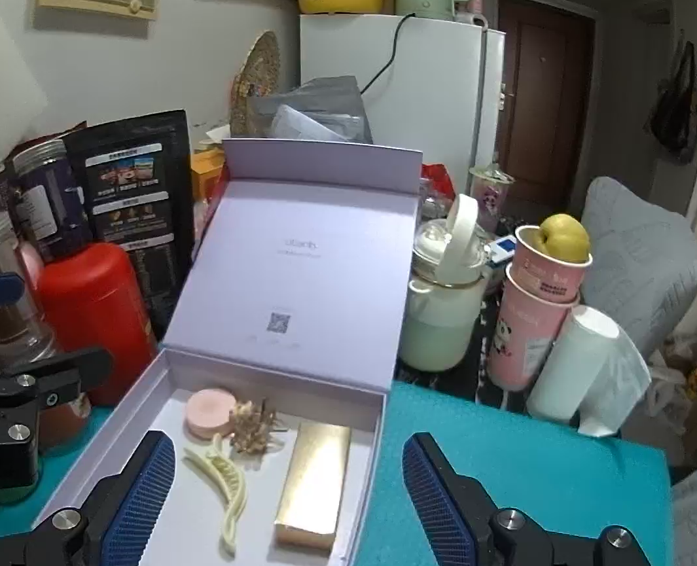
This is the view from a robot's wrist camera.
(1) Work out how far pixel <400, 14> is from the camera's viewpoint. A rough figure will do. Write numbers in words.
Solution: Eighty-five centimetres
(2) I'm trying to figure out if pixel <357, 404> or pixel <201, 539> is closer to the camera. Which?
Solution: Pixel <201, 539>
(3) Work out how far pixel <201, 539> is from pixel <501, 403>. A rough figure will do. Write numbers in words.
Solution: Thirty-four centimetres
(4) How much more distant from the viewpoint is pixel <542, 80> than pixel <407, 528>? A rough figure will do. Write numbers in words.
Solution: Two hundred sixty-five centimetres
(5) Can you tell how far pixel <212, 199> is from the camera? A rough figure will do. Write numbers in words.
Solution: Forty-two centimetres
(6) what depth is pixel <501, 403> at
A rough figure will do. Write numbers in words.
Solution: Forty-two centimetres
